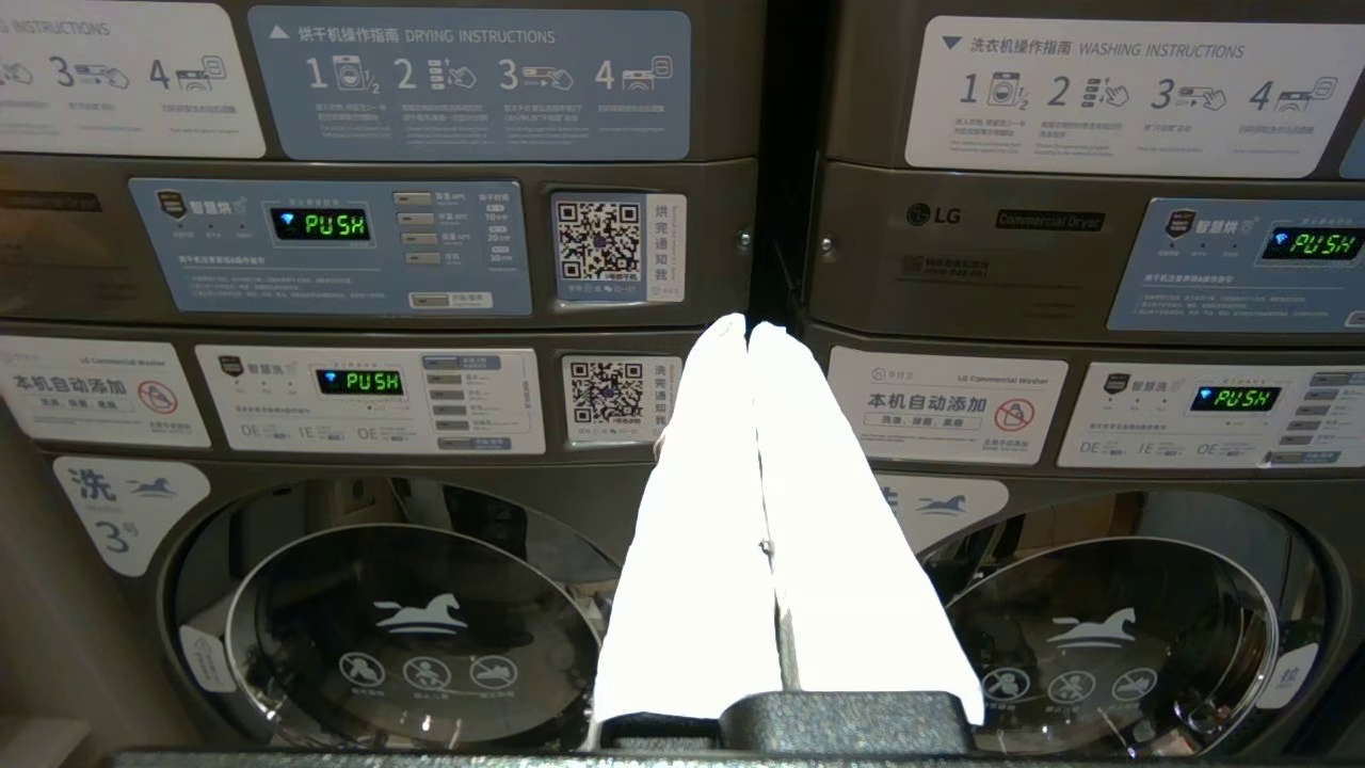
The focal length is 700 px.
Input: How wide is the QR sticker at (594, 225) from the gripper's point of view?
Output: approximately 6.3 cm
Input: Give the depth of the QR sticker at (594, 225) relative to the camera.
Output: approximately 52.9 cm
